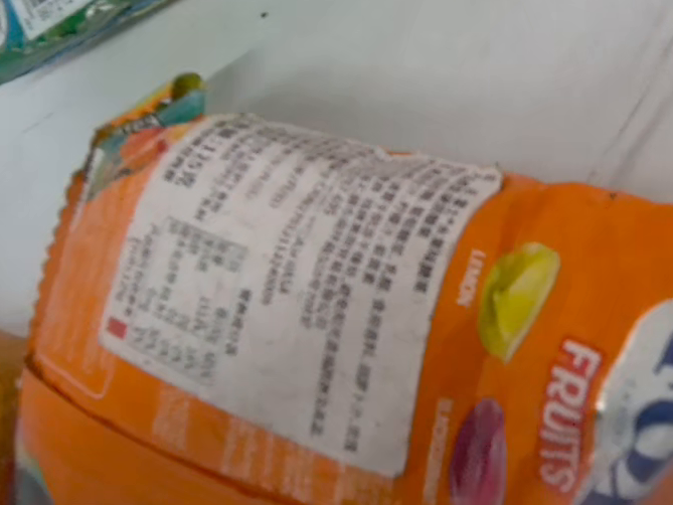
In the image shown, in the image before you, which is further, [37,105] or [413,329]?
[37,105]

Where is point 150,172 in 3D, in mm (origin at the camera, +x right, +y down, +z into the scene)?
(-28, -12, 123)

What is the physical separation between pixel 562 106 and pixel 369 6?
5.3cm

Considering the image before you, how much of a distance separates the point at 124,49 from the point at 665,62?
0.142 metres

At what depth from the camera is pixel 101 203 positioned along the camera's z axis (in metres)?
0.128

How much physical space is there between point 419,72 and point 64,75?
10.9cm

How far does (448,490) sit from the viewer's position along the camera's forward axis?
0.279ft

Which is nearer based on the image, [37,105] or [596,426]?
[596,426]

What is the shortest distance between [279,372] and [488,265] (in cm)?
3.4

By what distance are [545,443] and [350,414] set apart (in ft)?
0.096

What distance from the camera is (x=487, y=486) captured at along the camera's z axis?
0.263 ft

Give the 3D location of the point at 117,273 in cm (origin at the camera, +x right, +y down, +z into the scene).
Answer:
(-3.2, 0.3, 12.0)

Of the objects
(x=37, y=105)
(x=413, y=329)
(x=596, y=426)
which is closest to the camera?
(x=596, y=426)

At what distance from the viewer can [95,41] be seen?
0.207 m

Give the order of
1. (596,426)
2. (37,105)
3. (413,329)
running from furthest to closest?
1. (37,105)
2. (413,329)
3. (596,426)

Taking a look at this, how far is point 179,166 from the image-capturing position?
0.120 m

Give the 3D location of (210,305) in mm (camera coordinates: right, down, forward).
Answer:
(-17, 7, 108)

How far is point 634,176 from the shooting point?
11.8 centimetres

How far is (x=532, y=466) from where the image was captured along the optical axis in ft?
0.246

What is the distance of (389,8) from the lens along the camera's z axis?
0.155 meters

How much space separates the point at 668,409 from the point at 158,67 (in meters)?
0.160

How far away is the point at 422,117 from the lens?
0.146m
